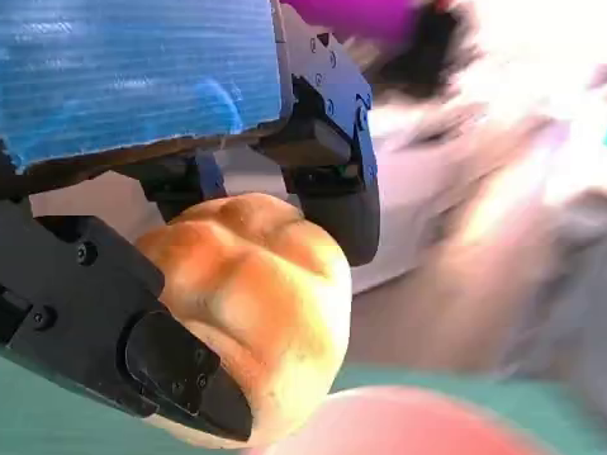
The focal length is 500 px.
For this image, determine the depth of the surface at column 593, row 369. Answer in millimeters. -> 1018 millimeters
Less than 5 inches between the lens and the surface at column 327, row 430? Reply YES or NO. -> NO
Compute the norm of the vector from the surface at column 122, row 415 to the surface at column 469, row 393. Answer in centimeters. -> 30.9 centimeters
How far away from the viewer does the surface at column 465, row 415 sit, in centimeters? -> 30.1 centimeters
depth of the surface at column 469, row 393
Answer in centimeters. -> 47.3 centimeters
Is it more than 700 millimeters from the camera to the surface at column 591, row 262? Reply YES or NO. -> YES
